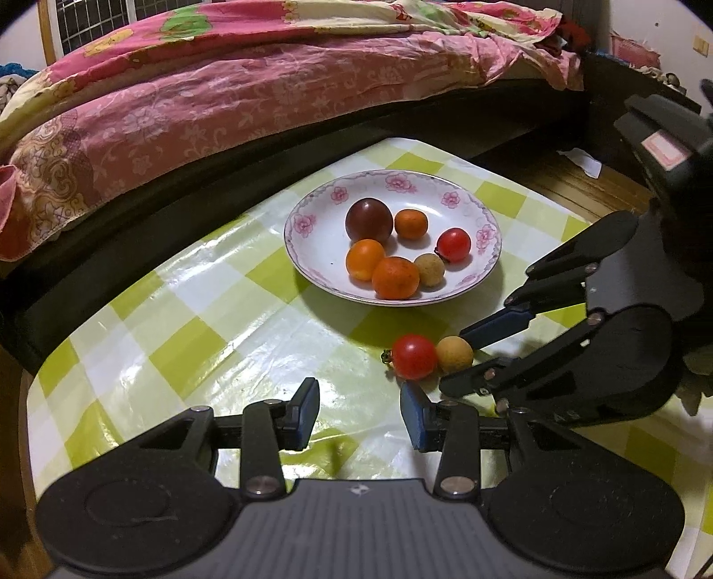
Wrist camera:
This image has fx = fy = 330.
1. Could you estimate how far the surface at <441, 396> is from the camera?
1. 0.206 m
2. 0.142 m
1
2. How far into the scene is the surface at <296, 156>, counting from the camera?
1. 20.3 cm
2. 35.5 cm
2
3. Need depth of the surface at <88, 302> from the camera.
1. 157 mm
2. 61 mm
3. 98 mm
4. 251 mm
4
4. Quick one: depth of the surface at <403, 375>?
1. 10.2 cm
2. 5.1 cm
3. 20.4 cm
3
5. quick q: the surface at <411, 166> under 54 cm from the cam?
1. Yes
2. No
1
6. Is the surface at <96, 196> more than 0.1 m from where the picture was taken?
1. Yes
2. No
1
